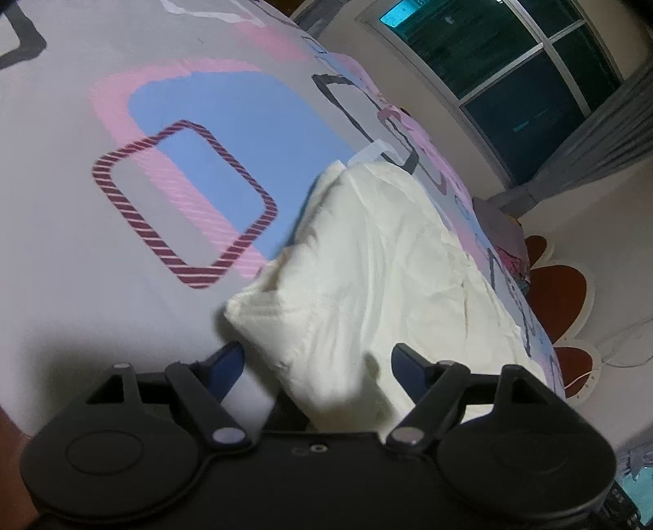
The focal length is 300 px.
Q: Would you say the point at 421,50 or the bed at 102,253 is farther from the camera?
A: the point at 421,50
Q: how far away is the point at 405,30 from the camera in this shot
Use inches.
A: 56.1 in
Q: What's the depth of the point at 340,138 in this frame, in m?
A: 0.364 m
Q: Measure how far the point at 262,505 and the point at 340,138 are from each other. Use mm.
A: 391 mm
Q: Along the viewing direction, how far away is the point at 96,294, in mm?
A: 107 mm
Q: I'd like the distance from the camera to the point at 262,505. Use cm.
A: 4.2 cm
